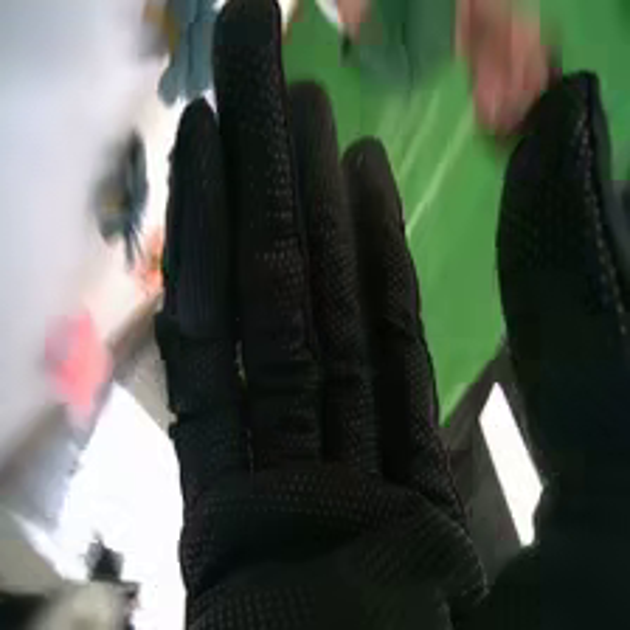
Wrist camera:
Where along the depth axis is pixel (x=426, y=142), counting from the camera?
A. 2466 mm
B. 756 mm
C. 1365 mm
C
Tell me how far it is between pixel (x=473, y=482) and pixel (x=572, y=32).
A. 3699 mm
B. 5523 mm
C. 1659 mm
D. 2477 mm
D
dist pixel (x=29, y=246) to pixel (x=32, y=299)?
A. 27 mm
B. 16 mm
A
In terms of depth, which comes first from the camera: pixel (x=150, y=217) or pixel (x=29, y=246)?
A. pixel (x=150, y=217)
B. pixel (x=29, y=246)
B
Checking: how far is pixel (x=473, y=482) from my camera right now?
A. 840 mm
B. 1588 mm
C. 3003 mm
C
